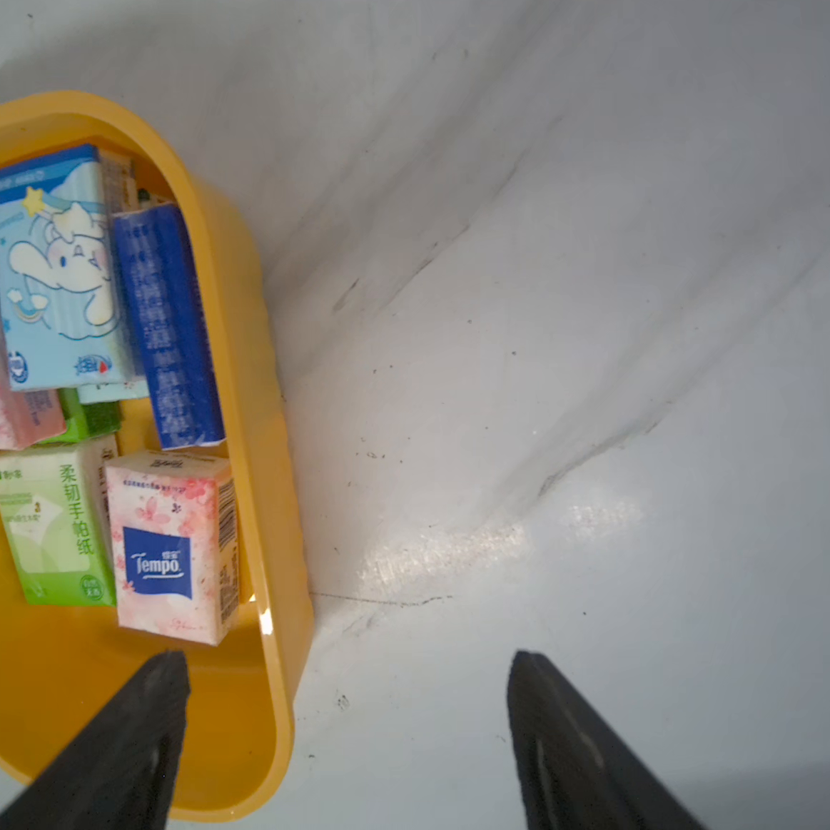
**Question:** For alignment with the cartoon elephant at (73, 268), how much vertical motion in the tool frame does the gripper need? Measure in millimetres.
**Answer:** Up: 55 mm.

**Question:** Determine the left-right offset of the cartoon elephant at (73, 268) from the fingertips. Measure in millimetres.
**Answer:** Left: 92 mm.

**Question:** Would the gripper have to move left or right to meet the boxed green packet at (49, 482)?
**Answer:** Left.

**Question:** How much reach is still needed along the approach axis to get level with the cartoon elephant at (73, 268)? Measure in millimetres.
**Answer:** Approximately 96 mm.

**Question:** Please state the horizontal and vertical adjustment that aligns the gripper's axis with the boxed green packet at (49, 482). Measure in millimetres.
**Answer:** Left: 135 mm, down: 36 mm.

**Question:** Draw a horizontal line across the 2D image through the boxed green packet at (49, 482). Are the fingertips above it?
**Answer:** No.

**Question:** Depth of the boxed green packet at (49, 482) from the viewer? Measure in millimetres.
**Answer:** Approximately 214 mm.

